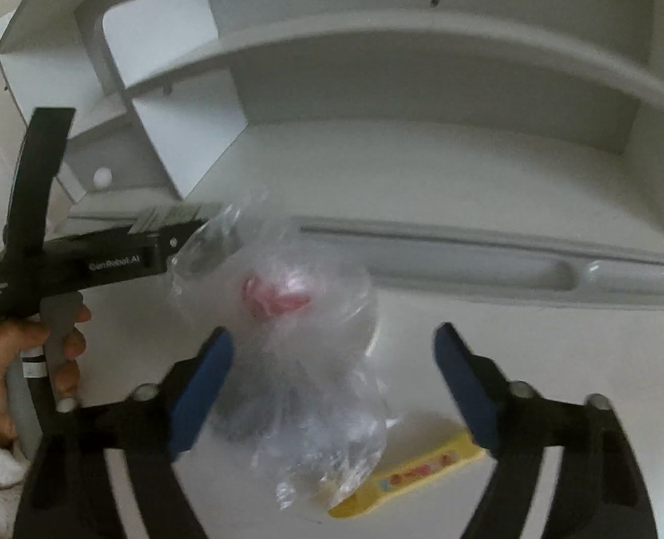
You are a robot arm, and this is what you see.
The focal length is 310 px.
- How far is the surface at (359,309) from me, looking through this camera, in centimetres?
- 12.9 centimetres
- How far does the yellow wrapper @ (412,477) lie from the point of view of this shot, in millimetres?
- 105 millimetres
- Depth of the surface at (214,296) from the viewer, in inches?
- 5.3 inches
